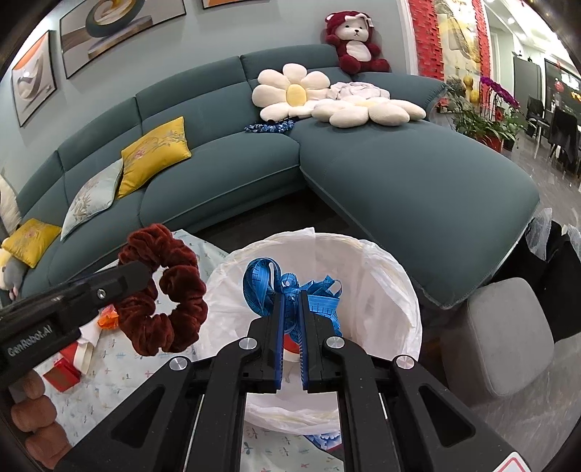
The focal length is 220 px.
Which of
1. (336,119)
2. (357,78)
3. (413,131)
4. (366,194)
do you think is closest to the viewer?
(366,194)

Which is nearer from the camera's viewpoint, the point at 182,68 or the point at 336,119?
the point at 336,119

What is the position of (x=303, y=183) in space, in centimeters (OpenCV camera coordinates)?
(5.3, -26.8, 97.0)

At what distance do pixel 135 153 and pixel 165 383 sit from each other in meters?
1.226

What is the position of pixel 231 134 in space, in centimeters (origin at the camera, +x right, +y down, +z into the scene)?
(-34.4, -62.5, 114.4)

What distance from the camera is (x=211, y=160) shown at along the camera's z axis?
32.77 inches

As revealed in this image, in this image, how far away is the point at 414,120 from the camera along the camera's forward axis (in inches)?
29.98

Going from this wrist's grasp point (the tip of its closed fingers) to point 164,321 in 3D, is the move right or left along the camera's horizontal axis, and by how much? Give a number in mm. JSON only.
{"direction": "left", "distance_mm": 84}

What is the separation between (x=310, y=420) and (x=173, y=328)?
13.4cm

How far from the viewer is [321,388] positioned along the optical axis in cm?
6.6

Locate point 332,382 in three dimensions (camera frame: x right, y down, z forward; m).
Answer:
(0.014, 0.047, 0.066)

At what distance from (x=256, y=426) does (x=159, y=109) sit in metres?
1.541

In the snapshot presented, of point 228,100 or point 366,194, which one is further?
point 228,100

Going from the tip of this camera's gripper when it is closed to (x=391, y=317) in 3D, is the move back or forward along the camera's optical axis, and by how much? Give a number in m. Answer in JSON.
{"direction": "forward", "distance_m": 0.107}

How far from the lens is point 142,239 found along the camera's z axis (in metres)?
0.123

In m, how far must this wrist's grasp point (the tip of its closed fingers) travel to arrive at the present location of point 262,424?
0.128

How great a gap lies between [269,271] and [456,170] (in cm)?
62.3

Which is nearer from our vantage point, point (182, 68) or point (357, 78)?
point (182, 68)

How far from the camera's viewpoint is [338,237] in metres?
0.311

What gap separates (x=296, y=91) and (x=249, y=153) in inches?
26.24

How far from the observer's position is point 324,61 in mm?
1194

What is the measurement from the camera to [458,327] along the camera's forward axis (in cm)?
39.1

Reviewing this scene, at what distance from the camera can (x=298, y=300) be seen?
113 mm

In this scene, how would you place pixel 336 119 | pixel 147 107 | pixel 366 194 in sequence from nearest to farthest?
pixel 366 194 → pixel 336 119 → pixel 147 107

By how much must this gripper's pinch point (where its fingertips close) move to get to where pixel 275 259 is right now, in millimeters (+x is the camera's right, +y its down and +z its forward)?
(-25, -13, 209)

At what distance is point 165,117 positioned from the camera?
3.391 ft

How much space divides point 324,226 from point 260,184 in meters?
0.364
